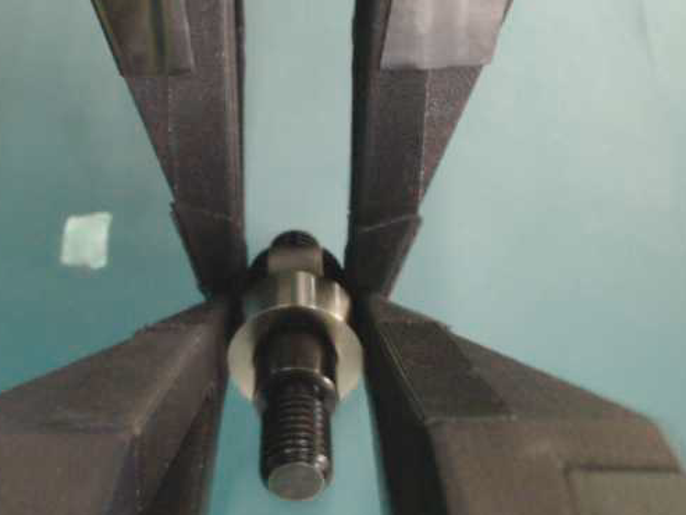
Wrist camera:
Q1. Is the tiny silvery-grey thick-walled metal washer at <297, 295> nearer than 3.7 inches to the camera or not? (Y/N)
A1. N.

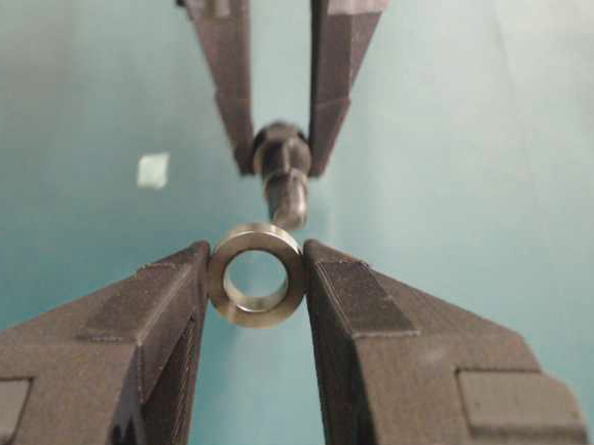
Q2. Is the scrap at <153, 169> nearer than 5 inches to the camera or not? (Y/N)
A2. N.

